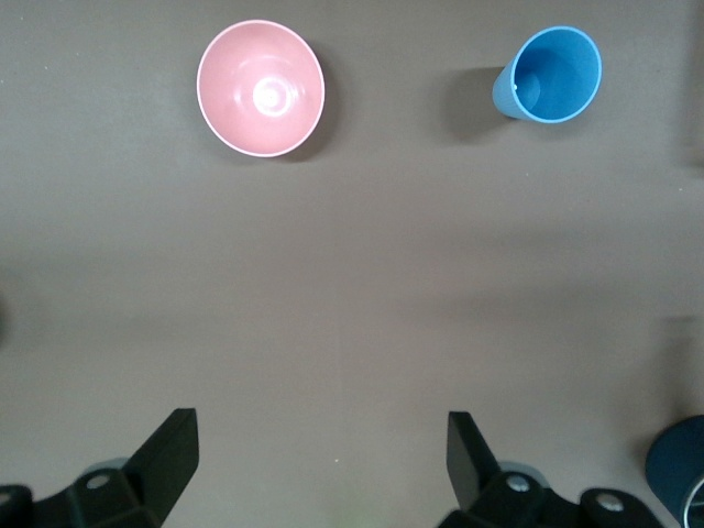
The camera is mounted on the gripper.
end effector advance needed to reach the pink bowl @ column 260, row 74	34.6 cm
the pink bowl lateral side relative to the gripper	Left
